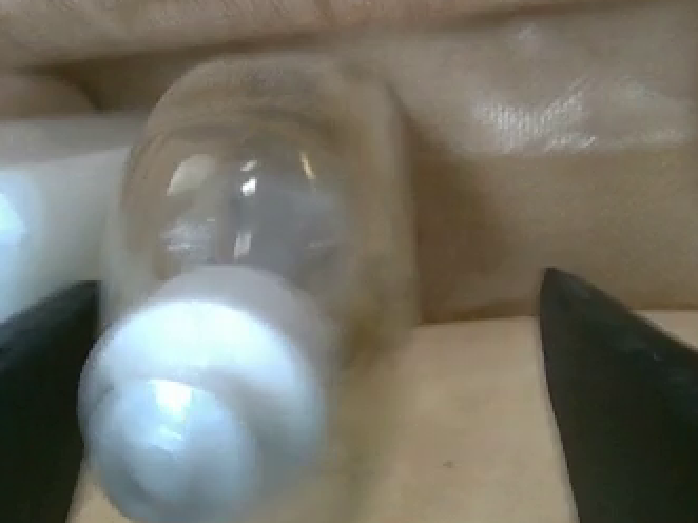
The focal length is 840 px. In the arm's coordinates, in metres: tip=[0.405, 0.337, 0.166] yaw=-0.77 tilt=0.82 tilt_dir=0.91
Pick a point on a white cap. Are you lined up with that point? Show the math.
White cap: at (203, 391)
Where the gripper would land if it went straight down: (325, 293)
Gap right in the picture: about -0.004 m
Gap up in the picture: about 0.000 m
Picture right, in the arm's axes = (cos(yaw), sin(yaw)) = (cos(-0.77), sin(-0.77)) = (0.718, -0.696)
Picture up, in the arm's axes = (-sin(yaw), cos(yaw)) = (0.696, 0.718)
Move = gap right * picture right + gap up * picture up = -0.004 * (0.718, -0.696) + 0.000 * (0.696, 0.718) = (-0.003, 0.003) m
Target = tip + move = (0.405, 0.337) + (-0.003, 0.003) = (0.402, 0.340) m
Length of the move = sqrt((-0.003)^2 + 0.003^2) = 0.004 m
Lined up (within 0.02 m)? 0.004 < 0.02, so yes
